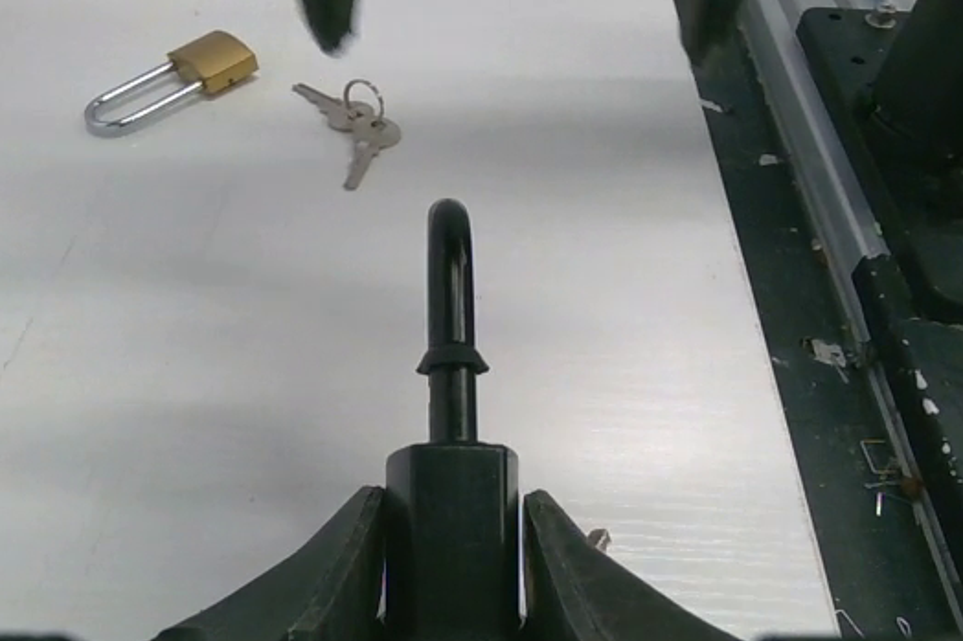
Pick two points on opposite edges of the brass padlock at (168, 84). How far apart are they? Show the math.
Actual size: about 7.4 cm
Edges: (86, 124), (247, 47)
Size in pixels = sqrt((247 - 86)^2 + (124 - 47)^2) = 178 px
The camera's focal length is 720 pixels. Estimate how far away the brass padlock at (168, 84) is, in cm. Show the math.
Depth = focal length * actual size / size in pixels = 720 * 7.4 / 178 = 29.9 cm
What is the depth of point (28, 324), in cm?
22.8
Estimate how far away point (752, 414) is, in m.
0.22
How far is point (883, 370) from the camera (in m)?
0.24
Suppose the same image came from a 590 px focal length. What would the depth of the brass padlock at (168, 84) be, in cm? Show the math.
Depth = focal length * actual size / size in pixels = 590 * 7.4 / 178 = 24.5 cm
